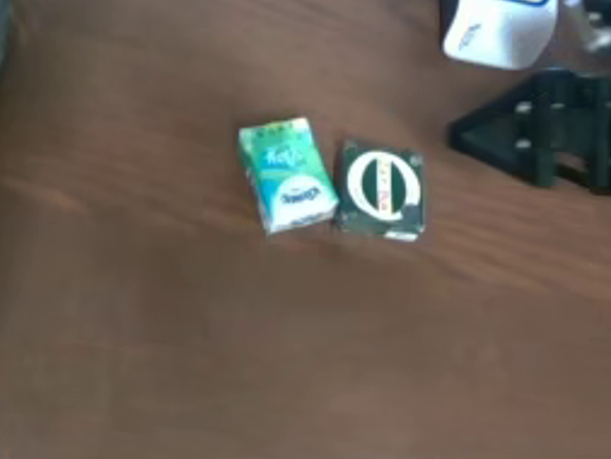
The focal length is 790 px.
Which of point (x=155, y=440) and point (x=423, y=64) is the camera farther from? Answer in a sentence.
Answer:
From the camera's viewpoint, the farther of point (x=155, y=440) and point (x=423, y=64) is point (x=423, y=64).
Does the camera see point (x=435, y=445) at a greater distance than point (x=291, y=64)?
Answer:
No
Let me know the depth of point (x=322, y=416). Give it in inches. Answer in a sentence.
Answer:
Relative to the camera, point (x=322, y=416) sits at a depth of 20.6 inches.
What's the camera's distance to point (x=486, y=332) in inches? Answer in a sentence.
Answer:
Looking through the camera, point (x=486, y=332) is about 22.6 inches away.
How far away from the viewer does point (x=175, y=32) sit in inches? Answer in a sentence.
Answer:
Point (x=175, y=32) is at a depth of 24.3 inches.
